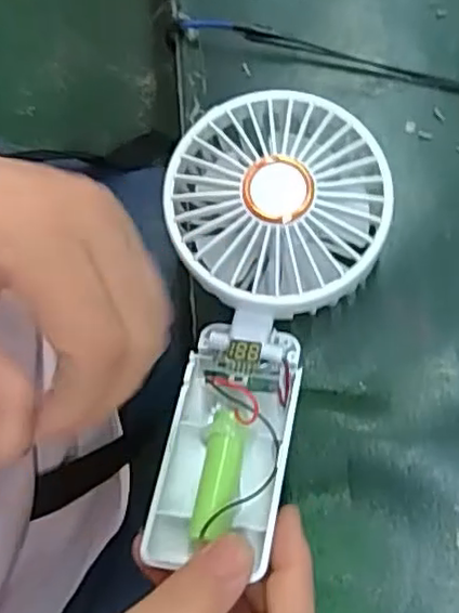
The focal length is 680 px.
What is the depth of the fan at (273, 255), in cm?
26.3
